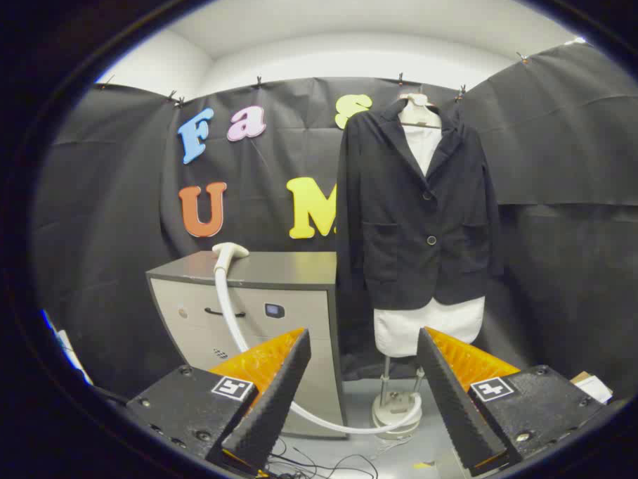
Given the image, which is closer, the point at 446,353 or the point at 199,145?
the point at 446,353

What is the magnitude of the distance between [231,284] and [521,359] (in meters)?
1.16

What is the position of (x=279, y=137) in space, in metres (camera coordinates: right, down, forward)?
(-0.225, -0.574, 1.014)

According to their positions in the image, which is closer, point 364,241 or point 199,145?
point 364,241

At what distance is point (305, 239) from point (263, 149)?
55.8 centimetres

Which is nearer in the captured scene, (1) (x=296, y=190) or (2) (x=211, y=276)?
(2) (x=211, y=276)

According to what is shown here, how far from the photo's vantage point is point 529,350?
0.50m

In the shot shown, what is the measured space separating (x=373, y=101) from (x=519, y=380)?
1294mm

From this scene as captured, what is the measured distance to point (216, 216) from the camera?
1.08 metres

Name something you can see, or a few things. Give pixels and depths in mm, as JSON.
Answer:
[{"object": "cabinet", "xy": [265, 303], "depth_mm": 483}, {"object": "white shirt", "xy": [431, 320], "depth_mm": 500}]

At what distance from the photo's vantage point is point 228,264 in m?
0.53

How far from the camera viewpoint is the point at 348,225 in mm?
579

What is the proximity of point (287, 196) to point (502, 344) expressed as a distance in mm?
1320

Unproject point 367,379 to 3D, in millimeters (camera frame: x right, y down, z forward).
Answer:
(210, 854, 963)

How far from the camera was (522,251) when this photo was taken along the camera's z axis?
596 millimetres

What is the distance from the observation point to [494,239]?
1.712ft

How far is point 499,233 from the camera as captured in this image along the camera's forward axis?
1.708ft

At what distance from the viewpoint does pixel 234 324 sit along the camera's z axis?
39.8cm
